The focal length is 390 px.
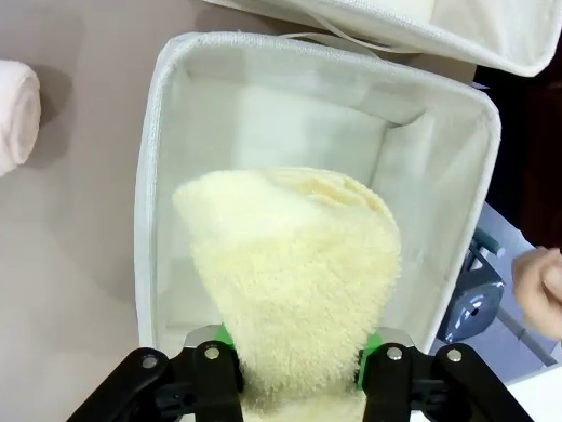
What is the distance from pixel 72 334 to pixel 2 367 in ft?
0.376

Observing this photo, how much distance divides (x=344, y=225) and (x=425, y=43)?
0.147 metres

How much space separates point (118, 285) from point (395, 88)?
0.929ft

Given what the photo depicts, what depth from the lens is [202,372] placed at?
9.9 cm

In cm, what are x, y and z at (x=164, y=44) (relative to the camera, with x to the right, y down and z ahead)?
(-8.6, -12.1, 26.3)

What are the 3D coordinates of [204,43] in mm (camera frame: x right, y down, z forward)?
(-36, -77, 169)

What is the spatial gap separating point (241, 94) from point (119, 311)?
0.226 m

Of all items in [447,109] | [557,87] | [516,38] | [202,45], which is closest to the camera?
[202,45]

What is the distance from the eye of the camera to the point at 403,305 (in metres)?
0.326

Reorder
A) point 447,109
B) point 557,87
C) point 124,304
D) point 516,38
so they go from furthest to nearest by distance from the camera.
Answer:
point 557,87 > point 124,304 > point 447,109 > point 516,38

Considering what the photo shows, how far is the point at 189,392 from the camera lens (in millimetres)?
99

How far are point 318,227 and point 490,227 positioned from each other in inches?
72.37

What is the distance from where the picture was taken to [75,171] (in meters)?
0.282

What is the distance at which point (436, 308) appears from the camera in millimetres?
288

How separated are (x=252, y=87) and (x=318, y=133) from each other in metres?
0.067

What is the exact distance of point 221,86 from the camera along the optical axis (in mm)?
282

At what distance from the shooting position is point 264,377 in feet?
0.364

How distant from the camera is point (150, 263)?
0.197 meters

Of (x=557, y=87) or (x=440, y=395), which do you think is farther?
(x=557, y=87)

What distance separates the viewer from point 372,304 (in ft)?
0.373

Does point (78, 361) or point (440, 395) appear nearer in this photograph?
point (440, 395)

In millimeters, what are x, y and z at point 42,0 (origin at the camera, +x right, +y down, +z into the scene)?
(-177, -153, 222)

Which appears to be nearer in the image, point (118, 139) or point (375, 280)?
point (375, 280)
